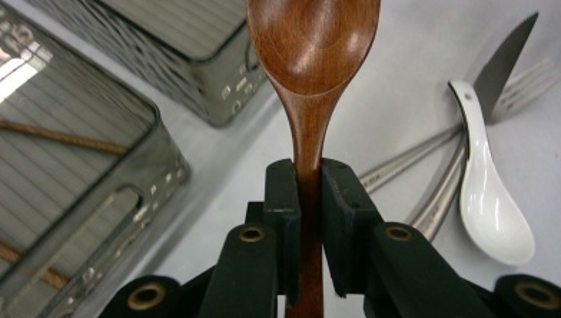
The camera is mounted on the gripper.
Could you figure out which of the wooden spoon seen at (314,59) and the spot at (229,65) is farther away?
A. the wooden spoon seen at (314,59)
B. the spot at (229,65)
B
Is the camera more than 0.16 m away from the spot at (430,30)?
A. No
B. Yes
B
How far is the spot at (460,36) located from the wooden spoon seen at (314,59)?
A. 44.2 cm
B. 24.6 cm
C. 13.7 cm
B
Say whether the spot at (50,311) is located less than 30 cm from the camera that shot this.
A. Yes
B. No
A
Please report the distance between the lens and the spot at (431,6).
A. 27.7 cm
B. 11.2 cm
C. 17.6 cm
A
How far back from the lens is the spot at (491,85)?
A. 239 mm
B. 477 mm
A
